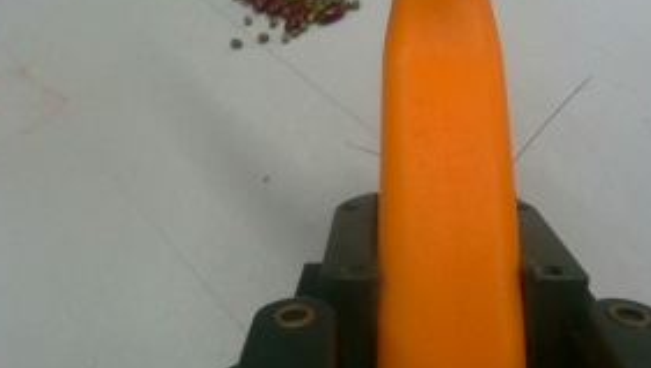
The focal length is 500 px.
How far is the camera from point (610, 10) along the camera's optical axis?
0.239 metres

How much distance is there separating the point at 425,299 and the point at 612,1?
237 millimetres

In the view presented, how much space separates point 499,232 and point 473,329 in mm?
17

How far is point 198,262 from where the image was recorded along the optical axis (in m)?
0.193

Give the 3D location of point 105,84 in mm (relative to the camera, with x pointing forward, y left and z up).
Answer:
(251, 102, 46)

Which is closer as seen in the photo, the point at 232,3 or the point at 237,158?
the point at 237,158

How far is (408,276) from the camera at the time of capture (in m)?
0.079

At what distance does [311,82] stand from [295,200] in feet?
0.206

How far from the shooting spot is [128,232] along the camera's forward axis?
8.04 inches

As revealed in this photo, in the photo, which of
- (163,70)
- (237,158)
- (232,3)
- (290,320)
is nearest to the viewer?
(290,320)

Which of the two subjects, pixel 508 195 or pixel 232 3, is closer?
pixel 508 195

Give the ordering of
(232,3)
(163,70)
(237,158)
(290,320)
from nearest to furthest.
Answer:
(290,320), (237,158), (163,70), (232,3)

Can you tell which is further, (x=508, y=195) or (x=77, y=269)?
(x=77, y=269)

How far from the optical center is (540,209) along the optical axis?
7.32 inches

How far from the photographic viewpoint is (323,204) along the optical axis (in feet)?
0.653

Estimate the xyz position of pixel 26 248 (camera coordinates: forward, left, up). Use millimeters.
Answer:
(207, 114, -25)

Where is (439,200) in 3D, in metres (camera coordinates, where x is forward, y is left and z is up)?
(0.083, -0.019, -0.003)

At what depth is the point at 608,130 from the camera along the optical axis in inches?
7.91

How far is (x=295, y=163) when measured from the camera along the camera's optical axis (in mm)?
212

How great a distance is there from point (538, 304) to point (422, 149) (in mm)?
32

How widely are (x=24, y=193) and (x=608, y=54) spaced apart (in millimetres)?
263

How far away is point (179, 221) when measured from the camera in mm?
204

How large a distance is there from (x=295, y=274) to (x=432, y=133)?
110 mm
